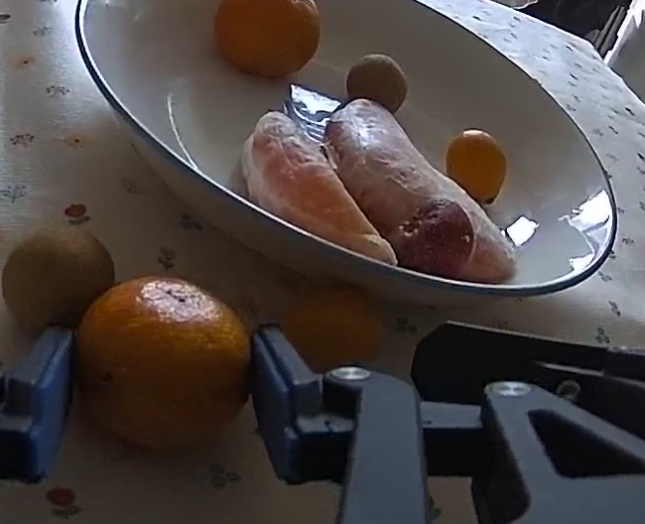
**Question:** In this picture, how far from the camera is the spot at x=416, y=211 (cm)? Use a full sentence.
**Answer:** From the lens, the spot at x=416, y=211 is about 22.5 centimeters away.

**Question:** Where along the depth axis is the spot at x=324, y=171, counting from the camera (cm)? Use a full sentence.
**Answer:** From where the picture was taken, the spot at x=324, y=171 is about 20.1 centimeters away.

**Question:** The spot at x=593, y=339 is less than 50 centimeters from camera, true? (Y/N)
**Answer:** Y

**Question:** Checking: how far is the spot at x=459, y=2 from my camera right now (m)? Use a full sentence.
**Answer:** Along the camera's viewing axis, the spot at x=459, y=2 is 0.490 meters out.

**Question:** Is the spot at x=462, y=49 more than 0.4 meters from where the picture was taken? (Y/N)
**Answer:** N

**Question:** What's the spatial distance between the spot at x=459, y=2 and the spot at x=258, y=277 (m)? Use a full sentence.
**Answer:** Going straight from the spot at x=459, y=2 to the spot at x=258, y=277 covers 0.353 meters.

